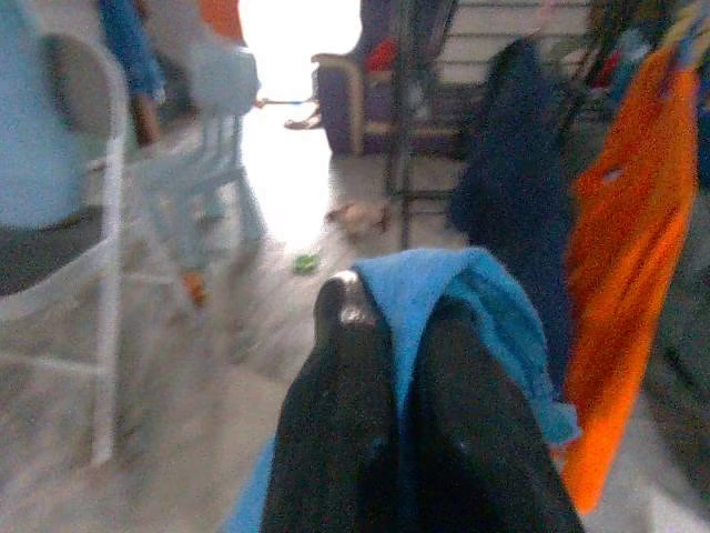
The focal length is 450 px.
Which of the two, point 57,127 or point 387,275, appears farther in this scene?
point 57,127

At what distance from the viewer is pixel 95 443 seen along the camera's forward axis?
0.95 meters

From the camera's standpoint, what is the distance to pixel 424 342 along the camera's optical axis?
69 mm

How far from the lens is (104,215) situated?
95.7 cm

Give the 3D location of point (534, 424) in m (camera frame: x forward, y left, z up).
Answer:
(0.062, -0.024, -0.022)

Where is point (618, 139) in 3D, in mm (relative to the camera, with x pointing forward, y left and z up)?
(790, -454, 220)

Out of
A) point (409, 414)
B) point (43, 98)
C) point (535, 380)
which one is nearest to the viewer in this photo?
point (409, 414)

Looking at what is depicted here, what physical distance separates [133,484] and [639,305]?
941 mm

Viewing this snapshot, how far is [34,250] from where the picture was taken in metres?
0.85

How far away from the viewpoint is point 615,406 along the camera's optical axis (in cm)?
59.9

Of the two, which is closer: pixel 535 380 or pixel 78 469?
pixel 535 380

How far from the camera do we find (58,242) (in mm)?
876

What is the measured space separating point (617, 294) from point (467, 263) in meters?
0.59

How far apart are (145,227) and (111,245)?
107 millimetres

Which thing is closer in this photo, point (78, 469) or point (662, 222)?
point (662, 222)

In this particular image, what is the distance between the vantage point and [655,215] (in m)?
0.56

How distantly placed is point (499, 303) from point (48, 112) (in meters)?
1.02

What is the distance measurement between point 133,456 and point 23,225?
1.709 ft

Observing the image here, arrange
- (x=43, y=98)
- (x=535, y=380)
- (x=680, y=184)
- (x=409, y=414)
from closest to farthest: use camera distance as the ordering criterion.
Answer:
(x=409, y=414), (x=535, y=380), (x=680, y=184), (x=43, y=98)

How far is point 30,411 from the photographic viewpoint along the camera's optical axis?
101.3 cm

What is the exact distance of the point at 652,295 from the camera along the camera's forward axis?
55.7 cm

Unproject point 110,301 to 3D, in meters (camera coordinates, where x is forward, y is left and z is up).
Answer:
(0.889, 0.488, -0.071)

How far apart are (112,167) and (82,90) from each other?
16.1 centimetres
